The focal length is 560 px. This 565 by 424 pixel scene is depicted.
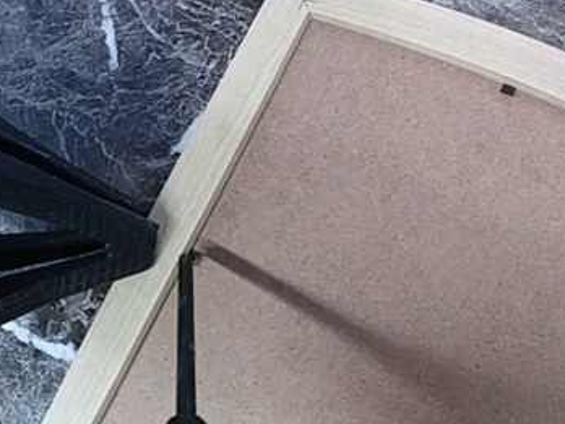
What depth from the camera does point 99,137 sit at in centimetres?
22.6

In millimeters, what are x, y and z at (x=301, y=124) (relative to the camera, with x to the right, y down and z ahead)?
(7, -29, 185)

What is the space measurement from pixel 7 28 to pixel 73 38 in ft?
0.165

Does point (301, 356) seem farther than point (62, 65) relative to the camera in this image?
No

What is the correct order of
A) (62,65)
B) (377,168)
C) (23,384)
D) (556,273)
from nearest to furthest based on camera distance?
1. (556,273)
2. (377,168)
3. (23,384)
4. (62,65)

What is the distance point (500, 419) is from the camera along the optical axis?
0.147 metres

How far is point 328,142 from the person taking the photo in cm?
18.0

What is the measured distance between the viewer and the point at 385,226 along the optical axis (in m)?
0.169

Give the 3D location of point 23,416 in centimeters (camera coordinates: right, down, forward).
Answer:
(-10.4, 8.4, 19.9)

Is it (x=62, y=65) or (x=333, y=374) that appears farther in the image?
(x=62, y=65)

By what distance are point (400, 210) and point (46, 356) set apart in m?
0.147

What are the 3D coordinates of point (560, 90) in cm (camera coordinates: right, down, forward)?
(9.2, -4.0, 16.5)

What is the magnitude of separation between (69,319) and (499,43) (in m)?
0.189

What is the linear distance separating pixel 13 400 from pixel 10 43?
0.180 meters

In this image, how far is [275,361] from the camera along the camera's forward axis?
6.50 inches

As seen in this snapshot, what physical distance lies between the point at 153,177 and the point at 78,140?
43 millimetres

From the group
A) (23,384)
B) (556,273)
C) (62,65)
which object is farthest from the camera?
(62,65)

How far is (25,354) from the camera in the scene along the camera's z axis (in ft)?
0.677

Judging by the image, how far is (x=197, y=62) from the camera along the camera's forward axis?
22.4 centimetres

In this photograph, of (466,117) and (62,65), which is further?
(62,65)

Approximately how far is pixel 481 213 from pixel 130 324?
0.117 metres

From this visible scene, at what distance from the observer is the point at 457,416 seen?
0.491 feet

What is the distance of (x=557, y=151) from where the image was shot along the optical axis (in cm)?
16.3
